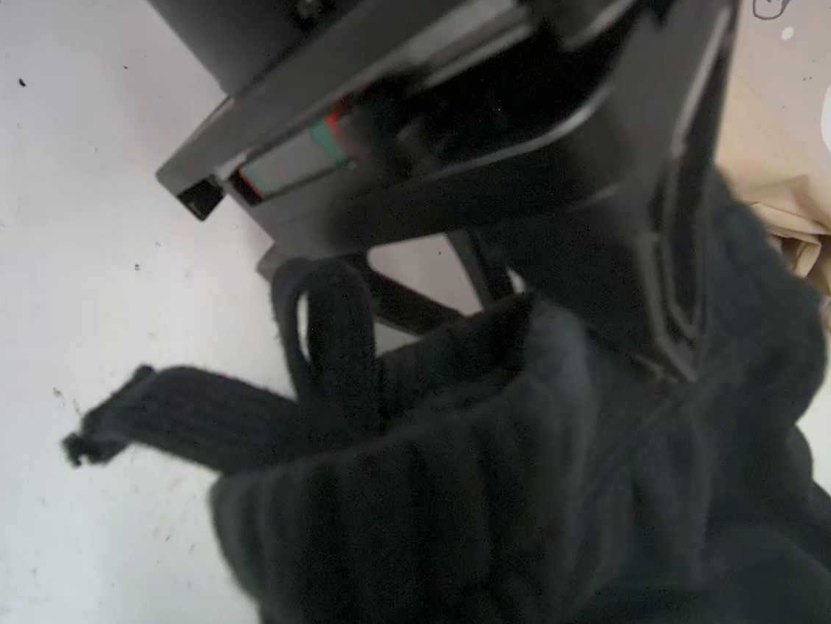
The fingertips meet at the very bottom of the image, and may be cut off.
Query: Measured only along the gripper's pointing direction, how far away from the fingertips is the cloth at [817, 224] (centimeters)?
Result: 23.8 cm
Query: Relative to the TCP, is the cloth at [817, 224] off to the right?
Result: yes
